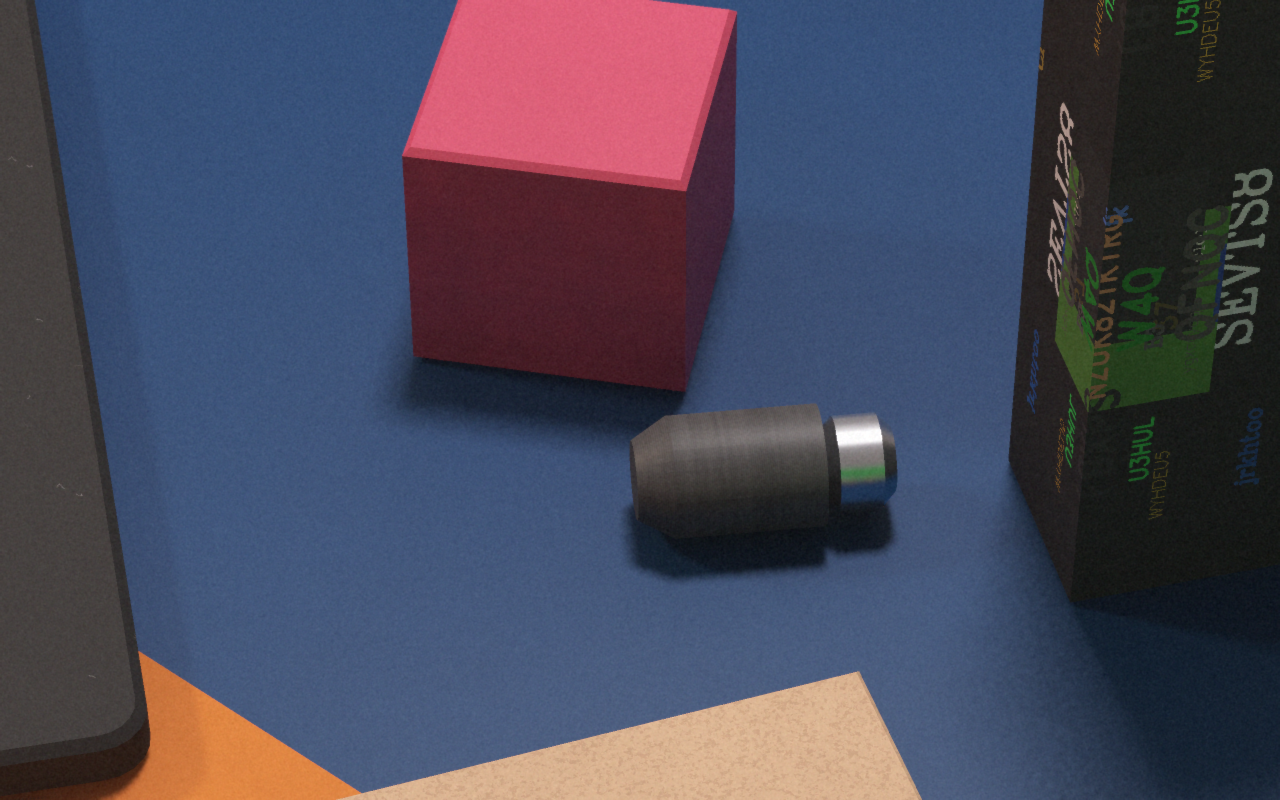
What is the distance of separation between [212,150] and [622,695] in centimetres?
17.9

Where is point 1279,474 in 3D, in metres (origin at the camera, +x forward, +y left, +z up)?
(0.801, -0.120, -0.014)

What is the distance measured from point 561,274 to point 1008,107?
0.427 feet

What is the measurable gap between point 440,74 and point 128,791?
0.158 meters

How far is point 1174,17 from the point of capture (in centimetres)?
71.6

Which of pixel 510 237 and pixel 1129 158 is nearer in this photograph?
pixel 1129 158

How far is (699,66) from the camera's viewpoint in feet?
2.759

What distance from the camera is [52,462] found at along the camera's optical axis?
0.823 metres

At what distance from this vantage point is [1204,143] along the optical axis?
2.419 ft

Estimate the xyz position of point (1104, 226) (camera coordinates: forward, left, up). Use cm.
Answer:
(74.6, -8.1, 3.0)

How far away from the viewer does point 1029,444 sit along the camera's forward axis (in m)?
0.821

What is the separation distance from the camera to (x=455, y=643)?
2.643 feet

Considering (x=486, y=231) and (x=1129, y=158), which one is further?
(x=486, y=231)

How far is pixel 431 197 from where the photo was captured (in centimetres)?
83.0

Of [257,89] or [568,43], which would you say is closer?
[568,43]

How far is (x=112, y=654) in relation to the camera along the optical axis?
0.787 meters

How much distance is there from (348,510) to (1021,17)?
0.207 m
